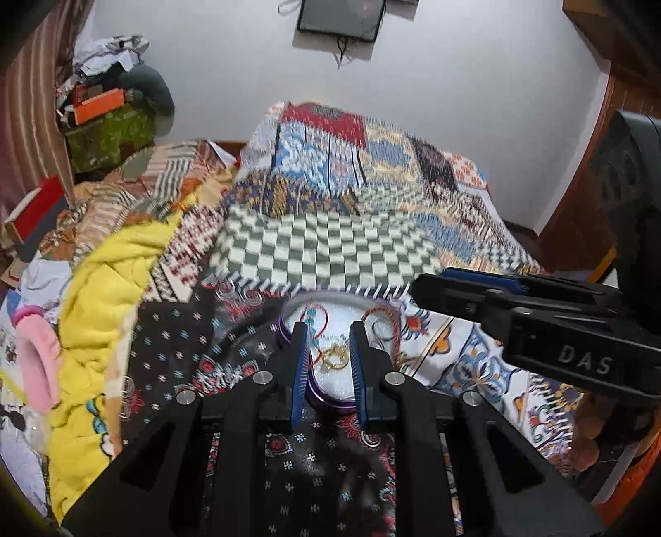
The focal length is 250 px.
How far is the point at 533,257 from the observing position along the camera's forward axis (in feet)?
5.490

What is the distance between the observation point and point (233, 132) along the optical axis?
1.279 m

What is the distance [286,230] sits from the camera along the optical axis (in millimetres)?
272

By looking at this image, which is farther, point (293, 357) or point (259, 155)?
point (259, 155)

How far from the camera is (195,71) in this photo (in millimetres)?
950

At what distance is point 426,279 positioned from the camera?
0.409ft

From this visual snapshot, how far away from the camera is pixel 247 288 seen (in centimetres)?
22.1

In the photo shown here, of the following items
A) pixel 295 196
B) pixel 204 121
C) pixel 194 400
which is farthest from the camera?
pixel 204 121

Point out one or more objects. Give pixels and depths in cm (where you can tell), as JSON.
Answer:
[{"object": "round purple-rimmed tray", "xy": [330, 403], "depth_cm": 15.2}, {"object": "wooden door", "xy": [598, 186]}, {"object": "bedspread", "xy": [330, 247], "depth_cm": 28.2}, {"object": "red-gold bangle", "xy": [383, 326]}, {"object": "yellow blanket", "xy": [103, 289]}]

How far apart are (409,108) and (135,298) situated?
4.976ft

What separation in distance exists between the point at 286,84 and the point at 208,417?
147.3cm

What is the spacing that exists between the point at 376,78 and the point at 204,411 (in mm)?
1501

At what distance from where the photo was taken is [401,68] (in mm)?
1029

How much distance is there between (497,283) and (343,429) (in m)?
0.144

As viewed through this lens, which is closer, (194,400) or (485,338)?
(194,400)

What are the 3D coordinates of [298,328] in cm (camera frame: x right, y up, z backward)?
(-1.5, -2.9, -11.5)

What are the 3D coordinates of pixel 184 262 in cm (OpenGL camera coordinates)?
(-15.6, 0.4, -23.8)

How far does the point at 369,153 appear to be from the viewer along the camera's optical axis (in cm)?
62.1
